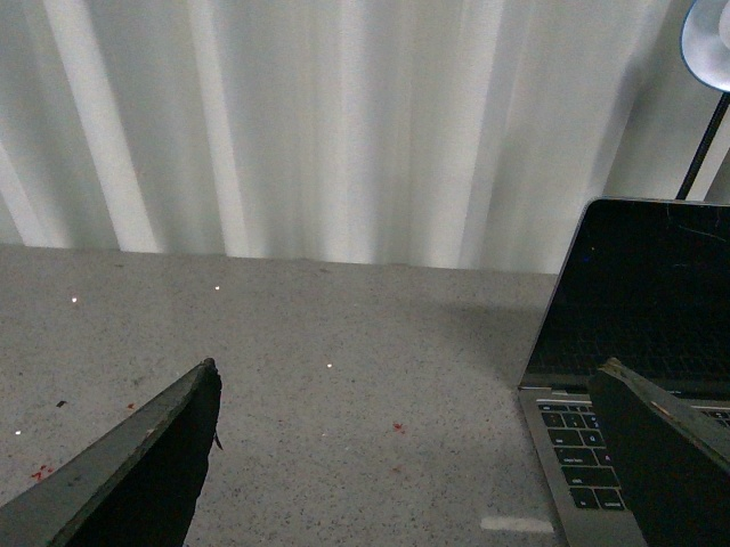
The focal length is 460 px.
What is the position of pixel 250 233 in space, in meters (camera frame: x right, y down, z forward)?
(-0.157, -0.065, 0.626)

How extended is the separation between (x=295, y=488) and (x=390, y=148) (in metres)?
0.401

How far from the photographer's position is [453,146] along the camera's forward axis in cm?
55.5

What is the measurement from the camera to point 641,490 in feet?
0.276

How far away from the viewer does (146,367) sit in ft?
1.489

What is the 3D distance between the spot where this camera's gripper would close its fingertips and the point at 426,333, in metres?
0.426

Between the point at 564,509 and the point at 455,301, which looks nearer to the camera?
the point at 564,509

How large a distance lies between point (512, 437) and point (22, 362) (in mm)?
480

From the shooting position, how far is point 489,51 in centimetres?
48.4

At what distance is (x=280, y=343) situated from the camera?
49.4 cm

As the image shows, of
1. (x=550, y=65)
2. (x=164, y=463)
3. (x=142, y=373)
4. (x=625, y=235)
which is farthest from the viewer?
(x=550, y=65)

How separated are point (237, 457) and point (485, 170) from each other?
0.427 meters

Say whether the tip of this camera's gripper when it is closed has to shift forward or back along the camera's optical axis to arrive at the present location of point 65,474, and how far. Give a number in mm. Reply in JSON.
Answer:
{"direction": "back", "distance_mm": 37}

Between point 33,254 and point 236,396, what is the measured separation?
1.410 ft

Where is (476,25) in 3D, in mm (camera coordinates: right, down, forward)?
(118, -268, 475)

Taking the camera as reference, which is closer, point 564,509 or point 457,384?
point 564,509

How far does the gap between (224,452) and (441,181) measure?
1.327 ft

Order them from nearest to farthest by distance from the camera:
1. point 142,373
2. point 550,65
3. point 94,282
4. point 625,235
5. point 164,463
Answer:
point 164,463, point 625,235, point 142,373, point 550,65, point 94,282

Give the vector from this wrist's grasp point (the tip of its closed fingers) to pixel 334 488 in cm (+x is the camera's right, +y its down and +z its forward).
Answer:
(-3.2, 13.9, 24.8)

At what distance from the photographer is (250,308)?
54.8 centimetres

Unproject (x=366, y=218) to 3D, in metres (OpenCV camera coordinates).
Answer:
(0.003, -0.083, 0.612)

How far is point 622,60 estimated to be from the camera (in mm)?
492

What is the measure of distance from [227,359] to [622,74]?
527mm

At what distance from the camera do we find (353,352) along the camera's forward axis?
486 mm

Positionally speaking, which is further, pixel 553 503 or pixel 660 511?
pixel 553 503

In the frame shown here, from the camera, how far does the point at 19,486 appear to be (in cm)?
33.9

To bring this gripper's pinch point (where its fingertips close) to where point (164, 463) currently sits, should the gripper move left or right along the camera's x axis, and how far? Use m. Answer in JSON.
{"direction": "left", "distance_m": 0.042}
